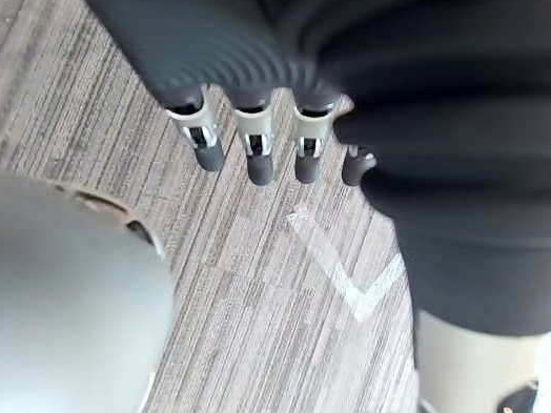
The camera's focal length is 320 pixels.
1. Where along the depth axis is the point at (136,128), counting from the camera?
22.1 inches
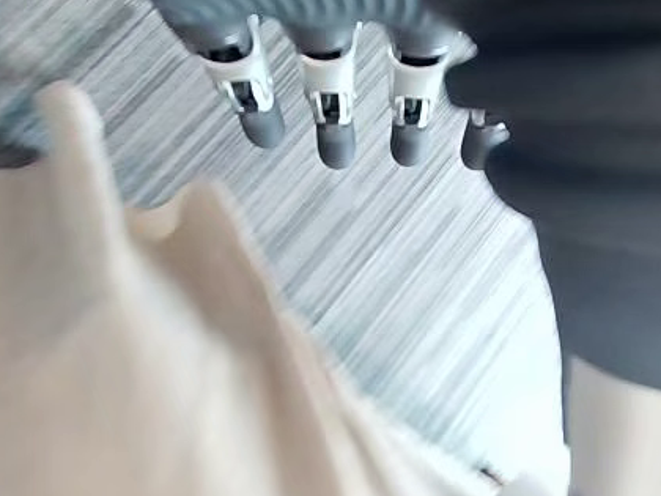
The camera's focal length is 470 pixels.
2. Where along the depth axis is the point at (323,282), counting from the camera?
34.4 inches
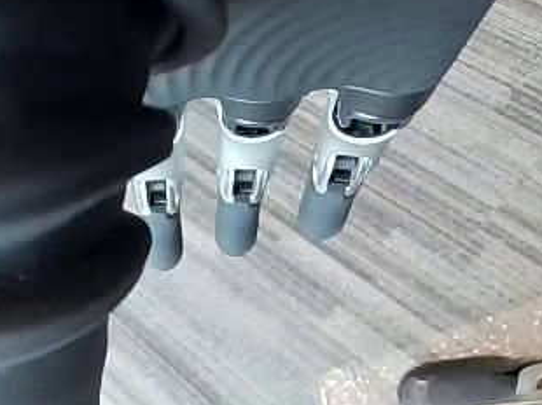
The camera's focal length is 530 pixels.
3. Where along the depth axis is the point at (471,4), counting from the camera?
3.7 inches
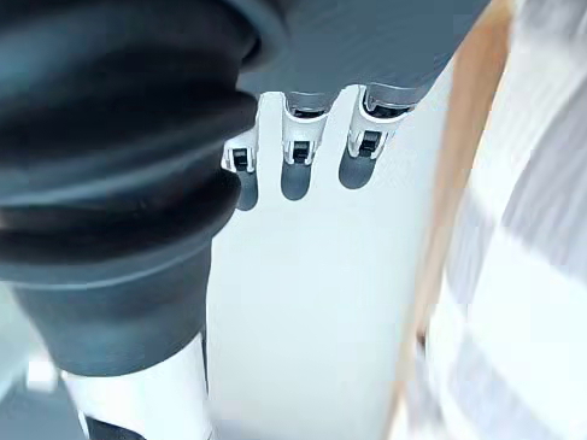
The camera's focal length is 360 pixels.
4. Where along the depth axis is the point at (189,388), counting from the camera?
3.1 inches
